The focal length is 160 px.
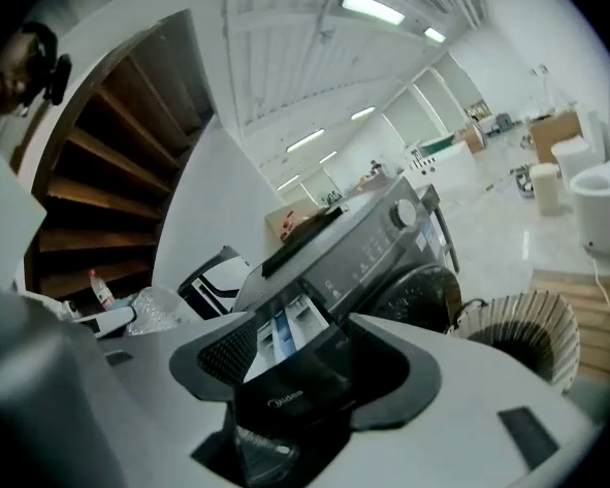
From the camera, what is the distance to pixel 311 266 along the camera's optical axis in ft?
0.947

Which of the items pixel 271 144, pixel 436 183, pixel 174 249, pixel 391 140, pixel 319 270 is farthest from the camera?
pixel 391 140

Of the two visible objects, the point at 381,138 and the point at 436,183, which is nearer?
the point at 436,183

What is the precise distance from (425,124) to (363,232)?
6.612m

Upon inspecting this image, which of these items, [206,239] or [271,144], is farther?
[271,144]

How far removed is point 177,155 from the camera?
123.6 centimetres

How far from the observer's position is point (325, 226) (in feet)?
1.673

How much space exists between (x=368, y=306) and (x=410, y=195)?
302 millimetres

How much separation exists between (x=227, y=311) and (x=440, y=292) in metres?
1.164

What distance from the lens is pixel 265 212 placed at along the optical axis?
1663 mm

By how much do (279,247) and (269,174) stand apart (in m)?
3.811

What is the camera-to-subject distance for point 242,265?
1184 millimetres

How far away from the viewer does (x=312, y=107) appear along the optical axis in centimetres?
264.9

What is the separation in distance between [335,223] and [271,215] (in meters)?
1.307

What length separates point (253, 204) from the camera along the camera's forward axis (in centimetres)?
162.1

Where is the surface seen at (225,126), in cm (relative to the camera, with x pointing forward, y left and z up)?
(153.1, 98.1, 145.7)

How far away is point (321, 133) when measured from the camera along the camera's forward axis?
12.418 ft

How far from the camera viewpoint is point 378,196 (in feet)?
1.168

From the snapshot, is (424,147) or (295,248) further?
(424,147)

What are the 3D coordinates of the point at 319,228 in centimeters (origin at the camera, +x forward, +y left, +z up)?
(51.4, -4.8, 5.1)

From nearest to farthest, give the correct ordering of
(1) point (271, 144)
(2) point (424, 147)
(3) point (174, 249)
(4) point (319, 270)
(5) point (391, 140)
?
(4) point (319, 270) < (3) point (174, 249) < (1) point (271, 144) < (2) point (424, 147) < (5) point (391, 140)

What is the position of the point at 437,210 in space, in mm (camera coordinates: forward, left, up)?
(907, -938, 231)

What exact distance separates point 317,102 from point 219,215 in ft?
9.535
